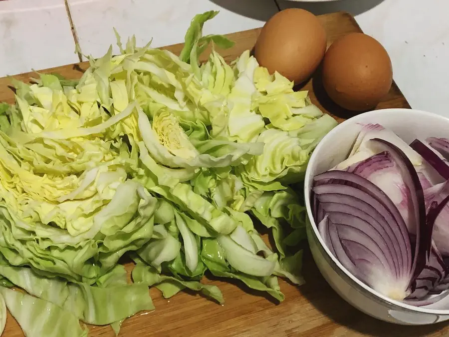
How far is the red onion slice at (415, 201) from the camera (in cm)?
22.8
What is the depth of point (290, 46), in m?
0.310
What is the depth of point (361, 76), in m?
0.305
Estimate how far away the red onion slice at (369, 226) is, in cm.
23.0
